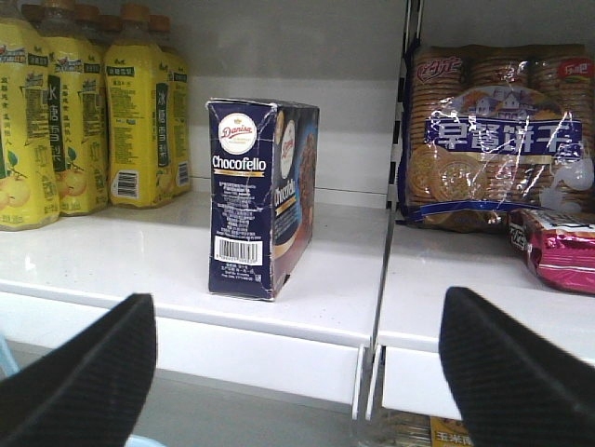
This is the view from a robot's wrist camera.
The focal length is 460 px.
Operator: Distance of the blue cookie bag at pixel (493, 141) from the gripper fingertips? Give it in centimetres.
Robot: 38.5 centimetres
Operator: Depth to the red pack at pixel (558, 247), please. Give it in centimetres.
Robot: 30.0 centimetres
Operator: How far ahead of the fingertips, in the direction they point, is the box at pixel (260, 196)? Give it in centimetres.
Robot: 15.4 centimetres
Operator: What left-right shift would put the TCP in line with the red pack at pixel (558, 247)? Give it in centimetres.
Robot: right 17.1 centimetres
Operator: To center the gripper on the box at pixel (260, 196), go left or right?
Robot: left
